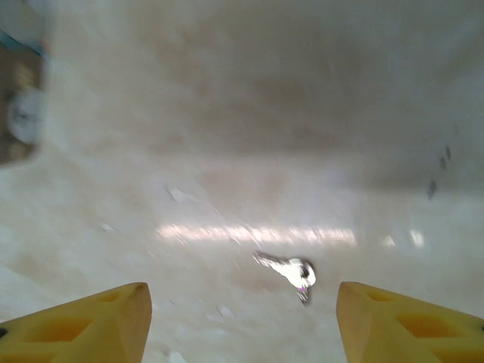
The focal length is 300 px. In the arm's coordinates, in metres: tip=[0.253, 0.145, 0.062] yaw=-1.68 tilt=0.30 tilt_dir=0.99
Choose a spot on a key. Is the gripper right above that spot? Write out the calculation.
Key: pixel (288, 269)
Going straight down, the gripper lands at: (273, 224)
Gap right in the image ~ 0.009 m
Gap up in the image ~ -0.024 m
Image right, in the arm's axes = (cos(yaw), sin(yaw)) = (cos(-1.68), sin(-1.68)) = (-0.109, -0.994)
Image up, in the arm's axes = (-sin(yaw), cos(yaw)) = (0.994, -0.109)
Move = gap right * image right + gap up * image up = 0.009 * (-0.109, -0.994) + (-0.024) * (0.994, -0.109) = (-0.025, -0.006) m
Target = tip + move = (0.253, 0.145) + (-0.025, -0.006) = (0.228, 0.139) m
Distance to move = sqrt((-0.025)**2 + (-0.006)**2) = 0.026 m
Lined up (within 0.02 m)? 0.026 >= 0.02, so no
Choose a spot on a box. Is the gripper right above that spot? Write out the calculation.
Box: pixel (20, 97)
Going straight down, the gripper lands at: (273, 224)
Gap right in the image ~ -0.125 m
Gap up in the image ~ 0.059 m
Image right, in the arm's axes = (cos(yaw), sin(yaw)) = (cos(-1.68), sin(-1.68)) = (-0.109, -0.994)
Image up, in the arm's axes = (-sin(yaw), cos(yaw)) = (0.994, -0.109)
Move = gap right * image right + gap up * image up = -0.125 * (-0.109, -0.994) + 0.059 * (0.994, -0.109) = (0.072, 0.118) m
Target = tip + move = (0.253, 0.145) + (0.072, 0.118) = (0.325, 0.263) m
Distance to move = sqrt(0.072**2 + 0.118**2) = 0.138 m
Lined up (within 0.02 m)? 0.138 >= 0.02, so no
